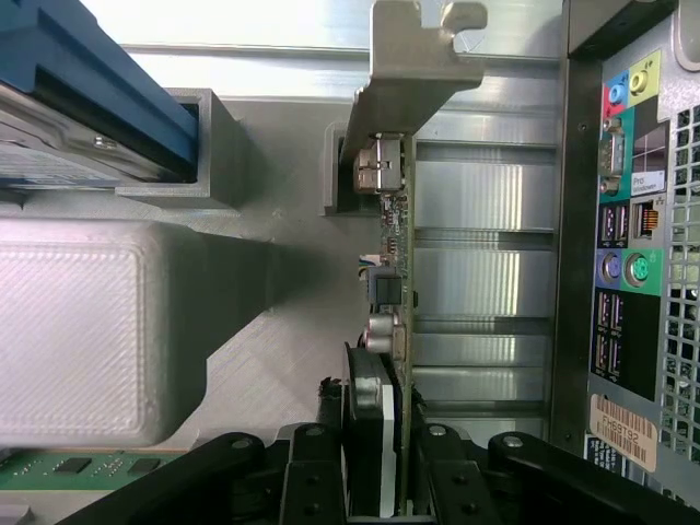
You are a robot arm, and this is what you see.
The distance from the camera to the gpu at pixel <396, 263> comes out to 133 mm.
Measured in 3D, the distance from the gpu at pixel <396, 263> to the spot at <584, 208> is 101 mm.
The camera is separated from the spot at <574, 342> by 184 mm.
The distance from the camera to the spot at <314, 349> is 193 mm.
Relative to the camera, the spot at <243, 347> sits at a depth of 191 mm.
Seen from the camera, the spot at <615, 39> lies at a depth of 163 mm.
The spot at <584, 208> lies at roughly 181 mm from the camera.
